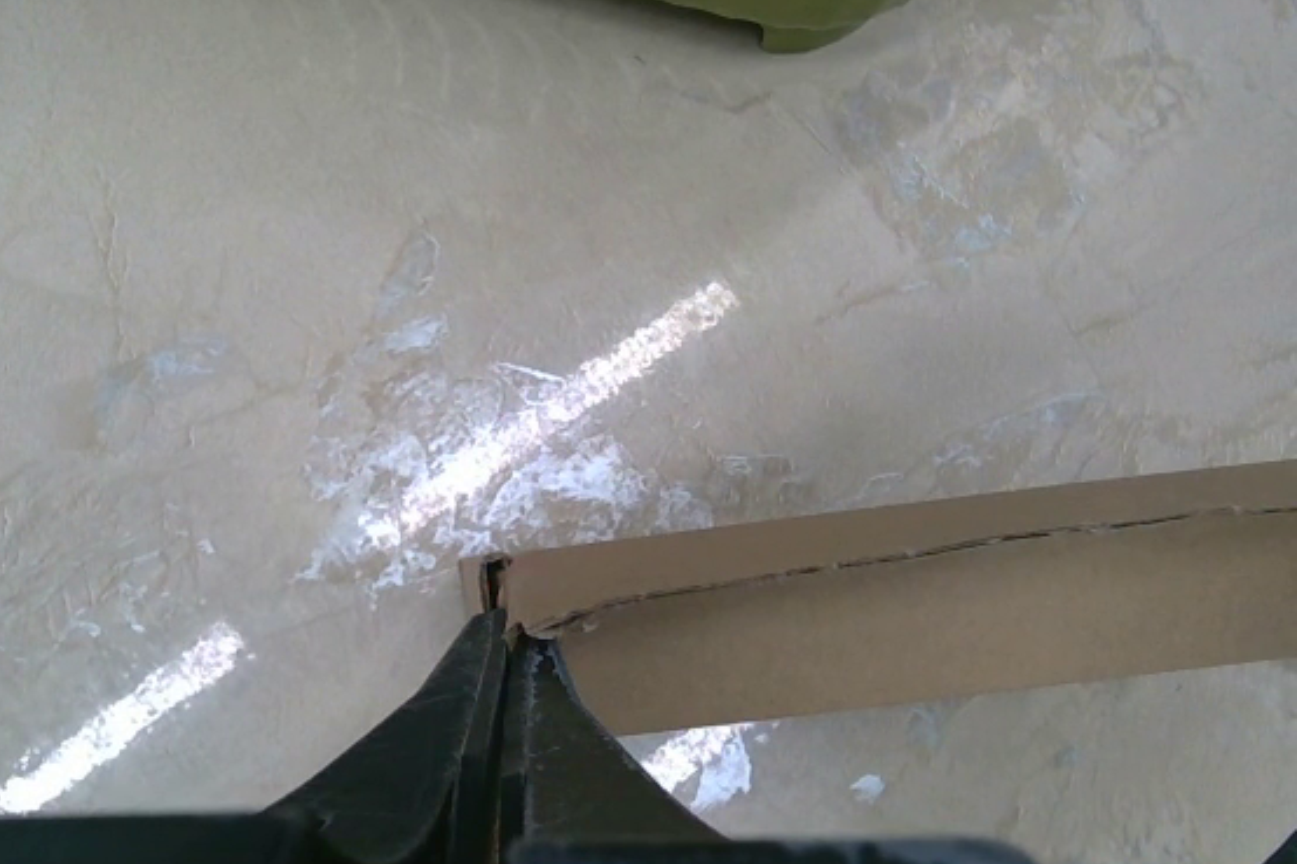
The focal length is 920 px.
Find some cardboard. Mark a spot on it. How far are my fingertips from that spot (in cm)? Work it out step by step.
Where the fingertips would meet: at (512, 641), depth ≈ 14.8 cm
Cardboard: at (1087, 581), depth ≈ 16.2 cm
Ahead = object depth - fingertip depth = 16.2 - 14.8 = 1.4 cm
Right of the fingertips ≈ 10.2 cm
Down from the fingertips ≈ -0.8 cm
Total distance = √(ahead² + right² + down²) = √(1.4² + 10.2² + (-0.8)²) = 10.3 cm
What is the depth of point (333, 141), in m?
0.294
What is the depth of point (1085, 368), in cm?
31.8
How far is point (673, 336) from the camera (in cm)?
30.0
